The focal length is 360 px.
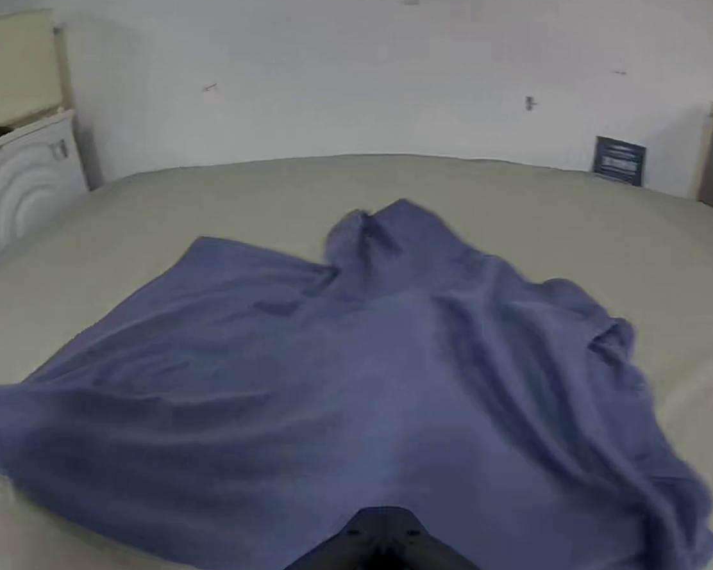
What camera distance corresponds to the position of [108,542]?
5.62 inches

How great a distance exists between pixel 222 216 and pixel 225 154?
0.705m

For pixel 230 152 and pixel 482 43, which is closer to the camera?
pixel 482 43

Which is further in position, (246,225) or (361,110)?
(361,110)

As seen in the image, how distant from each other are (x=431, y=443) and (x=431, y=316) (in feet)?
0.388

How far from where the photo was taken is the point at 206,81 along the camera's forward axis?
3.451 ft

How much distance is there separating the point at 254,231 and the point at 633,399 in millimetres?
487

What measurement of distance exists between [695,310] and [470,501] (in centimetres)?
36.8

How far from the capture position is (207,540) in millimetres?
149

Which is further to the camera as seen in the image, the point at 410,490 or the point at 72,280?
the point at 72,280

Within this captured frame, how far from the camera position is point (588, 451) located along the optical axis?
170mm

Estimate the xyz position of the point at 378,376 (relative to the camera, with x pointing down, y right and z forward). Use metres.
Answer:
(0.061, 0.014, 0.237)

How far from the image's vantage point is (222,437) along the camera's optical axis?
0.197 metres

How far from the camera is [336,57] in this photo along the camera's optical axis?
0.957 m

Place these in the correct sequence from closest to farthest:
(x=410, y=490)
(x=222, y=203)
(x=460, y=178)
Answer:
(x=410, y=490), (x=222, y=203), (x=460, y=178)

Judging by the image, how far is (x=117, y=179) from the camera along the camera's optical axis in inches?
50.97

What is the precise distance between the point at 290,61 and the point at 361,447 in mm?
1127

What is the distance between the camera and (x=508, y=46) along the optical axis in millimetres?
835

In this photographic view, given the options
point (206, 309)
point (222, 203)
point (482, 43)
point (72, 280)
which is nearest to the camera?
point (206, 309)

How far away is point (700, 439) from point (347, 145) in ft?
3.594

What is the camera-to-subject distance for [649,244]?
44.9 centimetres

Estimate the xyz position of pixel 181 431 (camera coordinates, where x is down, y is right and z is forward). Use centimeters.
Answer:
(8.6, -11.2, 19.9)

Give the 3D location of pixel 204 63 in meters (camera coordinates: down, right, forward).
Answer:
(-0.748, -0.505, 1.023)
